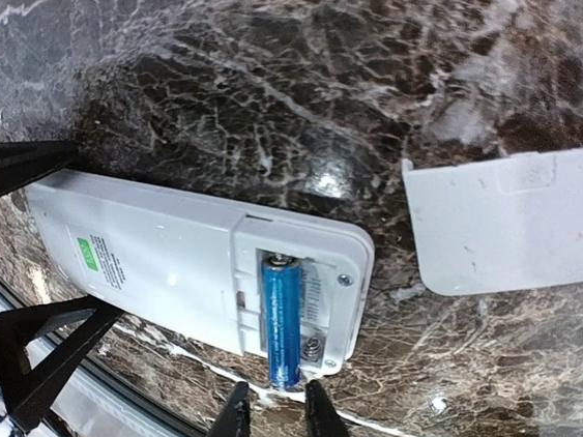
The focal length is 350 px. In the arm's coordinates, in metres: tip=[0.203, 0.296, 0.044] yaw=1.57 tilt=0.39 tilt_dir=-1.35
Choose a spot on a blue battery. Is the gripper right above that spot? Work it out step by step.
Blue battery: at (282, 271)
Spot straight below the gripper: (290, 367)
Error right in the image ≈ -0.005 m
Error up in the image ≈ 0.033 m
Image right, in the arm's axes = (cos(yaw), sin(yaw)) = (cos(1.57), sin(1.57)) = (0.001, 1.000)
Image up, in the arm's axes = (-sin(yaw), cos(yaw)) = (-1.000, 0.001)
Move = error right * image right + error up * image up = -0.005 * (0.001, 1.000) + 0.033 * (-1.000, 0.001) = (-0.033, -0.005) m
New position = tip + move = (0.203, 0.296) + (-0.033, -0.005) = (0.170, 0.291) m
Length of the move = sqrt((-0.033)^2 + (-0.005)^2) = 0.033 m
Lined up (within 0.02 m)? 0.033 >= 0.02, so no
